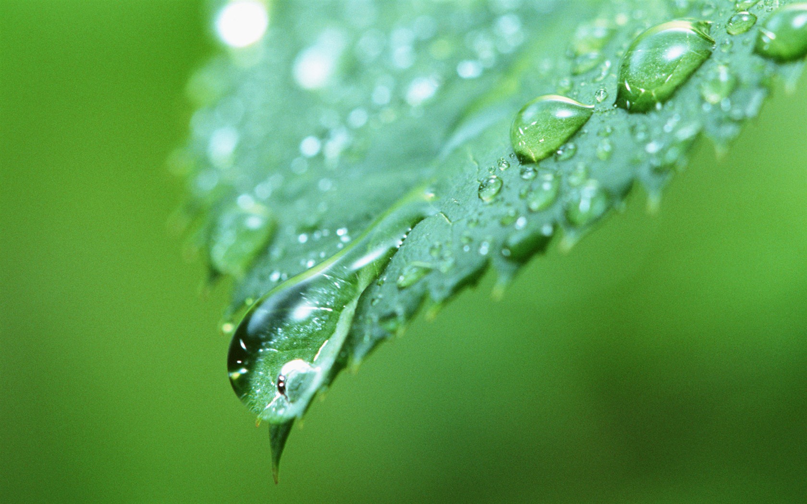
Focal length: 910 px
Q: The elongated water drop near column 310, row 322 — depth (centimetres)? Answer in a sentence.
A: The elongated water drop near column 310, row 322 appears at a camera distance of 3.6 centimetres.
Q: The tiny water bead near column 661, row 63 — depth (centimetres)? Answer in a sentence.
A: The tiny water bead near column 661, row 63 appears at a camera distance of 3.5 centimetres.
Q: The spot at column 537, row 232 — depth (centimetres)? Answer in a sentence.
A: The spot at column 537, row 232 appears at a camera distance of 3.4 centimetres.
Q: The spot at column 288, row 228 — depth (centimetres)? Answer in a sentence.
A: The spot at column 288, row 228 appears at a camera distance of 4.2 centimetres.
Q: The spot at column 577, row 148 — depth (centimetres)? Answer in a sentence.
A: The spot at column 577, row 148 appears at a camera distance of 3.5 centimetres.
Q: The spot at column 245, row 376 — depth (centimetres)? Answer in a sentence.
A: The spot at column 245, row 376 appears at a camera distance of 3.7 centimetres.
